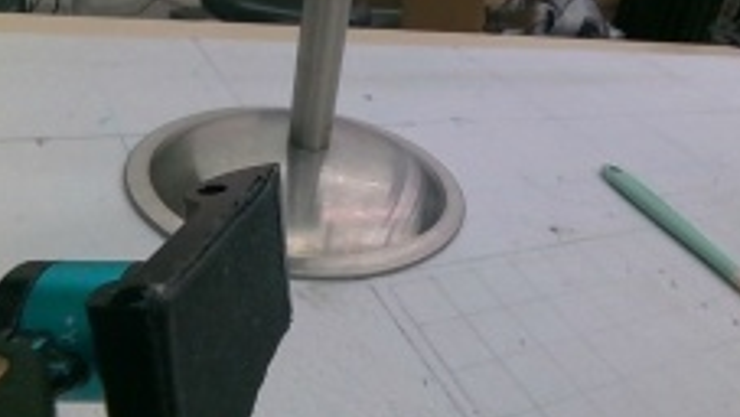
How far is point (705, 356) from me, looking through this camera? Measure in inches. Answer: about 10.3 inches
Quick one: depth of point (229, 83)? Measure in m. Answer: about 0.415 metres
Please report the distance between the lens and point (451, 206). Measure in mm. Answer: about 327 millimetres
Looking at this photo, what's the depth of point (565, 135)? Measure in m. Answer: about 0.434 metres
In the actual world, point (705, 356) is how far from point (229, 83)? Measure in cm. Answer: about 29.0 centimetres
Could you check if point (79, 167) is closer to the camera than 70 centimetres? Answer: yes
